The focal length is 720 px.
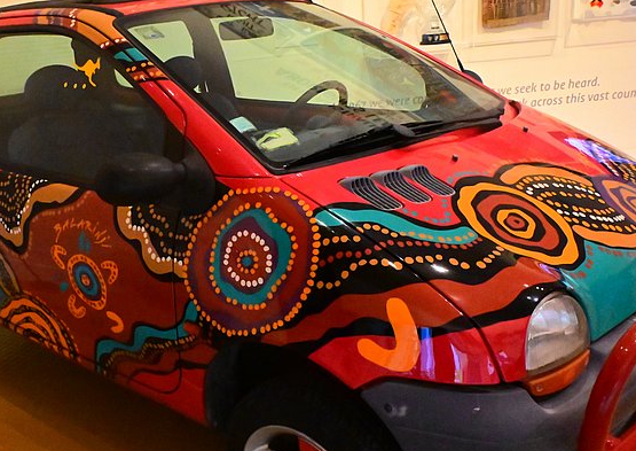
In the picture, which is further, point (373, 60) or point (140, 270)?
point (373, 60)

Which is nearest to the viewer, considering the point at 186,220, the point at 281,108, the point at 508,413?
the point at 508,413

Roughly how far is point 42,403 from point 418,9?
2.38 meters

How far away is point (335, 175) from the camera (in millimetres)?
1549

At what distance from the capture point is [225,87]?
2006mm

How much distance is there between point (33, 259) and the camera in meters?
1.90

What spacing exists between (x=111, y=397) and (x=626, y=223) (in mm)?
1636

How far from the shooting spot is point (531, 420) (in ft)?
4.33

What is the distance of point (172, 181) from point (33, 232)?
1.94 ft

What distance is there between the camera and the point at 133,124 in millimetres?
1756

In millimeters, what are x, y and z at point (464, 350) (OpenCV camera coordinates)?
(257, 221, 1302)

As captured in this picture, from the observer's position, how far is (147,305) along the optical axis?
168 cm

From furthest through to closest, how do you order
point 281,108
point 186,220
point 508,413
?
point 281,108 > point 186,220 > point 508,413

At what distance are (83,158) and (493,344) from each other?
113cm

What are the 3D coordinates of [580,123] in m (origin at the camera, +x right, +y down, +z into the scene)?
(1.30, -0.51, 3.74)

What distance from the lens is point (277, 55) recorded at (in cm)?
214

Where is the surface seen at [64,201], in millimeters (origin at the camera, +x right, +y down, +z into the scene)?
(-646, -62, 1798)

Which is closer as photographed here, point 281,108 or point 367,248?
point 367,248

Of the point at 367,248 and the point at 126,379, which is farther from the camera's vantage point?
the point at 126,379

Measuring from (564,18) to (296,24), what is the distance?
1.83 metres

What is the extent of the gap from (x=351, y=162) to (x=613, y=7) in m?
2.44

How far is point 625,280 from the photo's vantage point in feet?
4.98

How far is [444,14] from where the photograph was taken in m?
3.48
